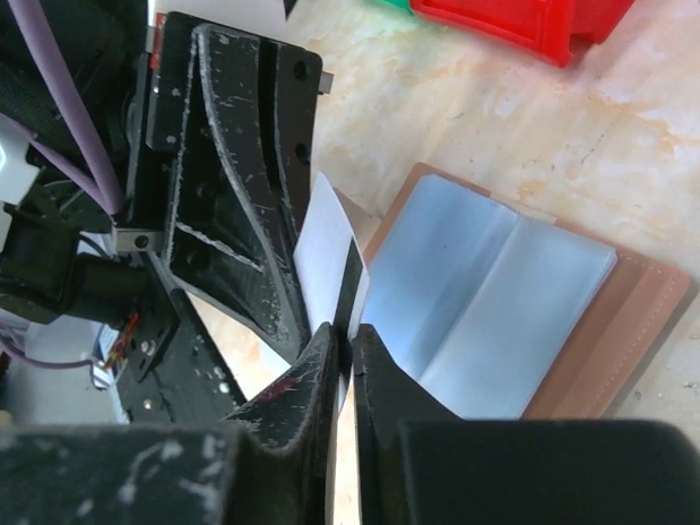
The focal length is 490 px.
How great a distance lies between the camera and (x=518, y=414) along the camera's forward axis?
19.3cm

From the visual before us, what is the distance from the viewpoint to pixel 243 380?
1.150ft

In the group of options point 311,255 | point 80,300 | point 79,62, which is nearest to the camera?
point 311,255

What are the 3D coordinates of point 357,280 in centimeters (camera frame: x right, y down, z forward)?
(0.2, 0.5, 13.2)

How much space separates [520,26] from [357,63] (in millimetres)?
166

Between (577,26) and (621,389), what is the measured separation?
0.159 metres

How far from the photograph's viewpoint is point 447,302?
0.236m

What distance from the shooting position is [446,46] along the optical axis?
0.308 metres

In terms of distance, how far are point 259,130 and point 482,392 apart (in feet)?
0.461

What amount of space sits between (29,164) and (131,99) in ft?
0.258

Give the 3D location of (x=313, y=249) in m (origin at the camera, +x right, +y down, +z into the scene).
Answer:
(-0.011, -0.004, 0.157)

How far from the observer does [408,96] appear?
31.7 cm

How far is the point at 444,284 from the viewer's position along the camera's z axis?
240 millimetres

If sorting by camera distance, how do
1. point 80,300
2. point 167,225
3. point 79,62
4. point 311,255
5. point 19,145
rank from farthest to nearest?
1. point 80,300
2. point 19,145
3. point 79,62
4. point 167,225
5. point 311,255

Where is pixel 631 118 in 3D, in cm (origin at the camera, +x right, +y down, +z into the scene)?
(12.4, -6.4, 21.1)

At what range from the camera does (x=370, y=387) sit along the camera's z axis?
0.306ft

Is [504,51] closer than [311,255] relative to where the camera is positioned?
No

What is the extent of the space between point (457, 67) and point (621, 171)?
0.129 meters

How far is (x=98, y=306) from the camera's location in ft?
1.513

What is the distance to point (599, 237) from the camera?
205 mm

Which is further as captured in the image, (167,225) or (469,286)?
(469,286)

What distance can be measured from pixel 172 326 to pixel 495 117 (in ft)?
1.046

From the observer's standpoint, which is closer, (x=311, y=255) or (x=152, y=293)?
(x=311, y=255)
